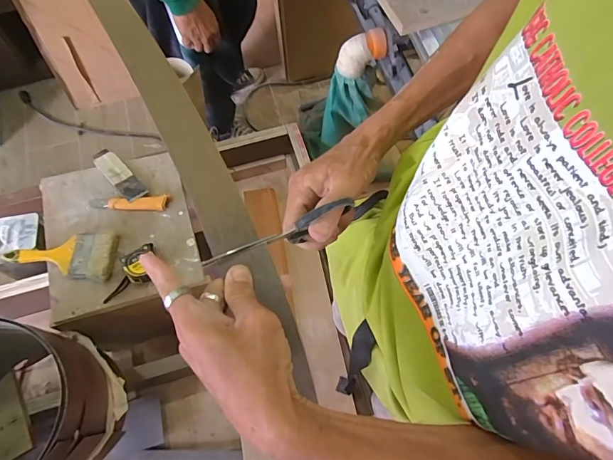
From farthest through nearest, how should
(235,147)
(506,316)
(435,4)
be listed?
(235,147) > (435,4) > (506,316)

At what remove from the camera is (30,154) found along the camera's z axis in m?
1.518

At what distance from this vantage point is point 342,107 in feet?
3.752

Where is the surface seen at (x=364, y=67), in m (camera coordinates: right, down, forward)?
(0.144, -0.402, 0.994)

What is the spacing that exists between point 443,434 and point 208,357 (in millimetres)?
168

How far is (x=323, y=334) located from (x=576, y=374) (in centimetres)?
78.4

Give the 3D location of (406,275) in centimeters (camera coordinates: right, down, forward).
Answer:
(8.2, 3.7, 32.7)

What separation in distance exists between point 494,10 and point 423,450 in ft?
1.277

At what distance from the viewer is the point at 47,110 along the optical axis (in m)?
1.648

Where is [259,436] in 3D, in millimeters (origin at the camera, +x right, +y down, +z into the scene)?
(-28, 123, 241)

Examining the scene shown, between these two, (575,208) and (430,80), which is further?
(430,80)

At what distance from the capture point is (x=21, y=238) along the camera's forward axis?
3.214ft

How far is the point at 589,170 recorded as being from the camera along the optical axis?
187 millimetres

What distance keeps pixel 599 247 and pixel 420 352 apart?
18.3cm

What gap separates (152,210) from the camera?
899mm

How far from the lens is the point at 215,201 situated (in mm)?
336

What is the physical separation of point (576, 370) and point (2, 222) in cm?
117.9

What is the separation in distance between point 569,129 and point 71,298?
87.4 centimetres

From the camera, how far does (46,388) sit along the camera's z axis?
1.065m

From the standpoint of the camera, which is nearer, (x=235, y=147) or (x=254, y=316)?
(x=254, y=316)

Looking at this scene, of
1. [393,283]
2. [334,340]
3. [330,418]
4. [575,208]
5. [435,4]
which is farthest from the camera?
[334,340]

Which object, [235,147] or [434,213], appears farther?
[235,147]

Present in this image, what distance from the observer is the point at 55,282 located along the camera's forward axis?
32.13 inches
